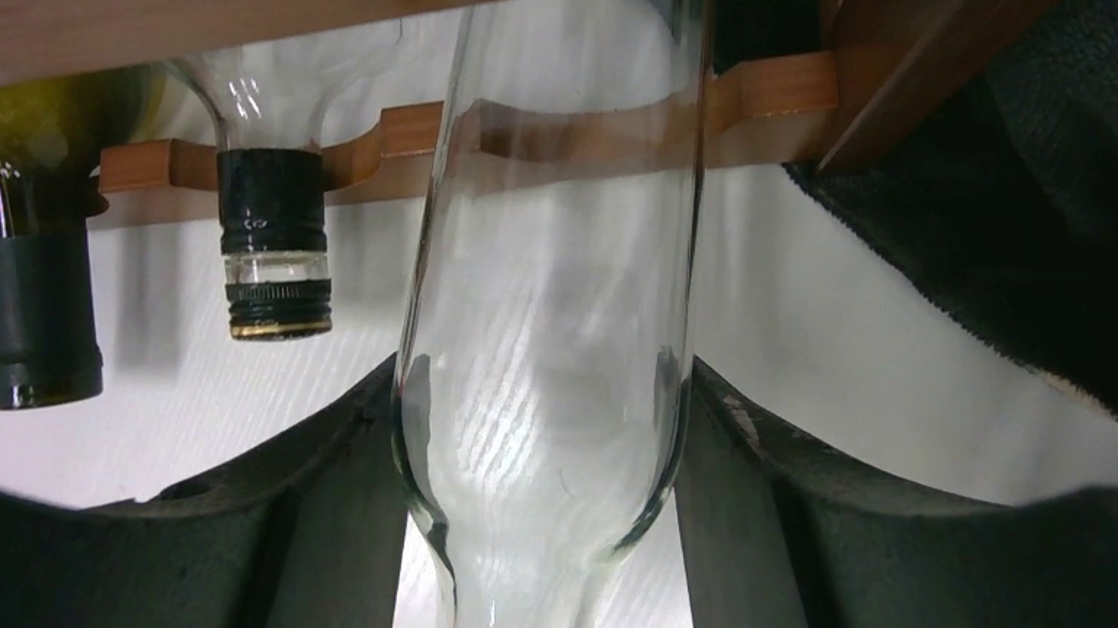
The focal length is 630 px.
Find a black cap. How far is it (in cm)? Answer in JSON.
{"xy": [42, 369], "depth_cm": 19.7}
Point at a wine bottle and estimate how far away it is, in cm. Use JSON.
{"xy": [26, 133], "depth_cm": 19.4}
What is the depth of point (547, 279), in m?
0.118
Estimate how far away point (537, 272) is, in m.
0.118
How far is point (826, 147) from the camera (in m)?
0.166
